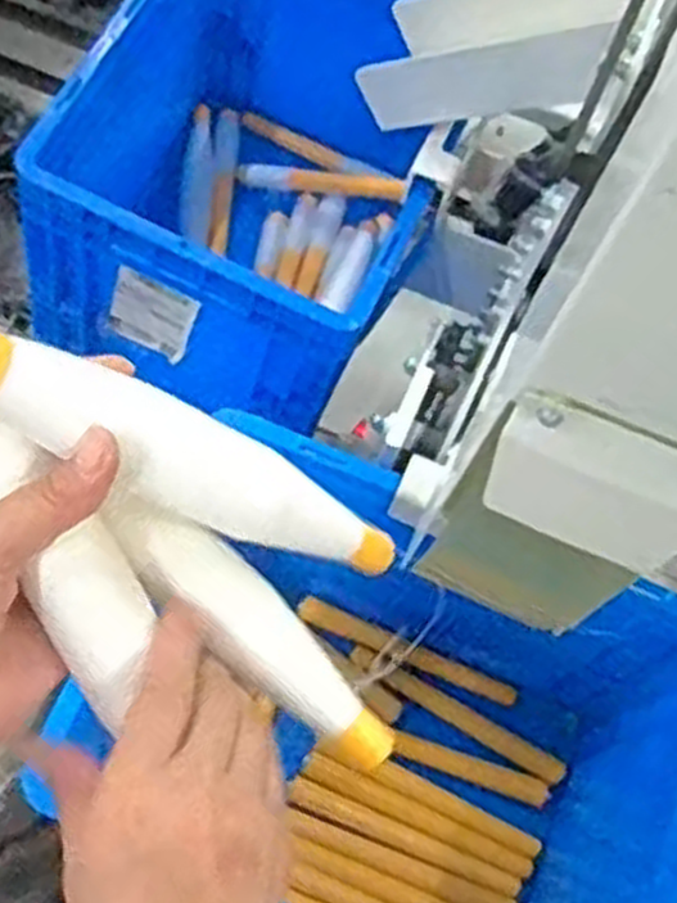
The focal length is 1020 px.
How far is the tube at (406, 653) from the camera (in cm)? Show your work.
Endpoints: (298, 605), (517, 697)
True size ≈ 21.1 cm
Size in the image = sqrt((517 - 298)^2 + (697 - 605)^2) = 238 px
Depth = focal length * true size / size in the image = 1020 * 21.1 / 238 = 90.4 cm
